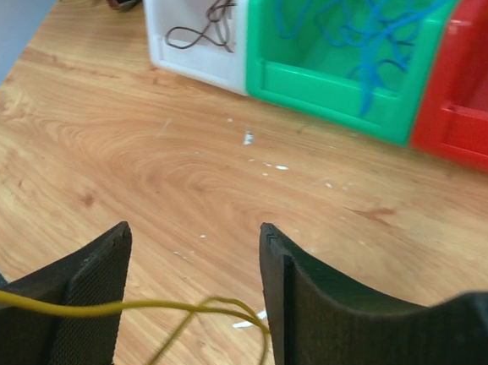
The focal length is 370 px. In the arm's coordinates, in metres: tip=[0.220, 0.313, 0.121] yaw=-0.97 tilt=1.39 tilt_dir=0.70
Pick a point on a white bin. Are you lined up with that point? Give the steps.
White bin: at (178, 4)
Spot straight below the gripper: (283, 288)
Error right in the image ≈ -0.055 m
Error up in the image ≈ 0.246 m
Image right, in the arm's axes = (cos(yaw), sin(yaw)) = (cos(-0.97), sin(-0.97)) = (0.565, -0.825)
Image up, in the arm's axes = (-sin(yaw), cos(yaw)) = (0.825, 0.565)
Move = error right * image right + error up * image up = -0.055 * (0.565, -0.825) + 0.246 * (0.825, 0.565) = (0.172, 0.184) m
Target = tip + move = (0.220, 0.313) + (0.172, 0.184) = (0.392, 0.497) m
Distance to move = sqrt(0.172^2 + 0.184^2) = 0.252 m
Lined up (within 0.02 m)? 0.252 >= 0.02, so no
